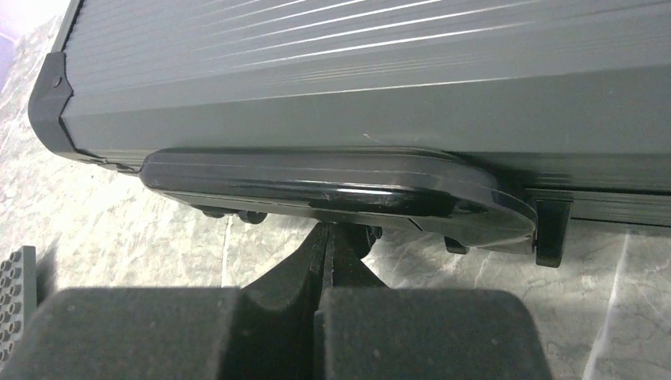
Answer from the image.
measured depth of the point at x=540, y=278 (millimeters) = 139
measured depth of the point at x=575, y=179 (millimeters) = 78
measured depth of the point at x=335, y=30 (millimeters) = 90
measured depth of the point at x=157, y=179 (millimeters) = 113
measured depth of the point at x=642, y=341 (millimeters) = 120
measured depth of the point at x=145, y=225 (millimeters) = 267
